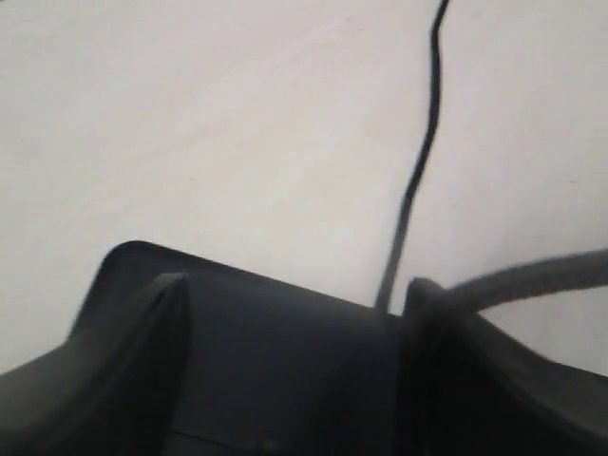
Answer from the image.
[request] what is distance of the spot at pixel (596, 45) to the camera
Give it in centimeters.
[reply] 44.0 cm.
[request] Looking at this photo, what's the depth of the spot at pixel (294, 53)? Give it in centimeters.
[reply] 36.0 cm.
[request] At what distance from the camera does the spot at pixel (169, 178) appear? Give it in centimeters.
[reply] 27.9 cm.
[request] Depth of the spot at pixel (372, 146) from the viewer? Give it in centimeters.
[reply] 32.1 cm.
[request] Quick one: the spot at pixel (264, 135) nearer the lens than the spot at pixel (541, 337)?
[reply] No.
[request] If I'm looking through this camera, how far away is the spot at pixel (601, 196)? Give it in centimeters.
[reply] 33.1 cm.
